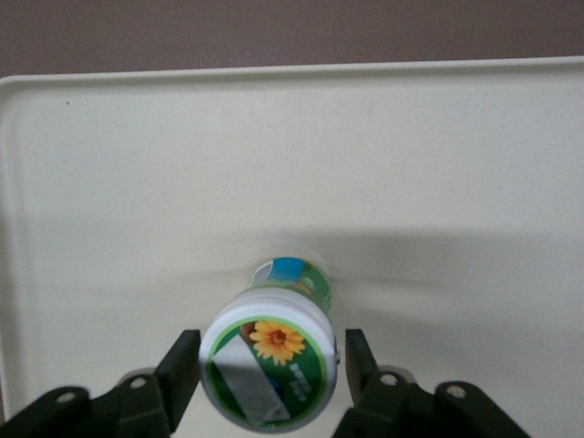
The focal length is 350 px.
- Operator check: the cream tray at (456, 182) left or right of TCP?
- right
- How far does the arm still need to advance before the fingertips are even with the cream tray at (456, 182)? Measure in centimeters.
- ~5.5 centimeters
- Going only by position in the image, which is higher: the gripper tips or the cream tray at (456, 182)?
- the cream tray at (456, 182)
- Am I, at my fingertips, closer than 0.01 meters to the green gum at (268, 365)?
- no
